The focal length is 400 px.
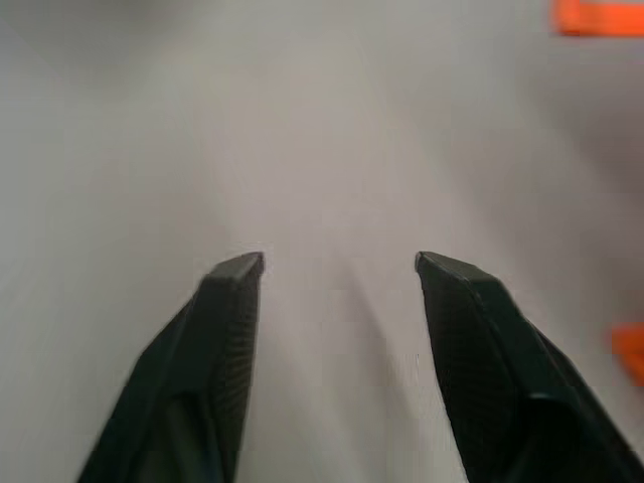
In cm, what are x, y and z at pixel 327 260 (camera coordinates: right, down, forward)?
(0.4, 0.7, 14.5)

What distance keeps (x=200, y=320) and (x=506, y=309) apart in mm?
50

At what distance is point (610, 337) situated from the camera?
0.13 meters

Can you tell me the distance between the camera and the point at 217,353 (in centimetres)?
6.1

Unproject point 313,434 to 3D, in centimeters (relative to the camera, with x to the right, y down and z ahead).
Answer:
(-0.1, 5.9, 12.1)

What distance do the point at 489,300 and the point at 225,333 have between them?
4.4cm

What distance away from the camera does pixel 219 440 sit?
63 mm

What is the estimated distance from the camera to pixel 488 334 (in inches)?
2.46

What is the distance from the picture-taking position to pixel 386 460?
0.11 metres

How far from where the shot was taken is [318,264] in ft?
0.47

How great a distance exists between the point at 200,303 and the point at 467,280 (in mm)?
48

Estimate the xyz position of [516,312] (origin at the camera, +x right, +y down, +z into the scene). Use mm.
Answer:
(33, 12, 65)

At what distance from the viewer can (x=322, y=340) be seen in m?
0.13

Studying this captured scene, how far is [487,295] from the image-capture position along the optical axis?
68 mm

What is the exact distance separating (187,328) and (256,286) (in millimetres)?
25

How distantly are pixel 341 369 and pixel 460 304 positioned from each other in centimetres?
6.7

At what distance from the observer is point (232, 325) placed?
0.07 meters

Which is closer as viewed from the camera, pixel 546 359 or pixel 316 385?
pixel 546 359
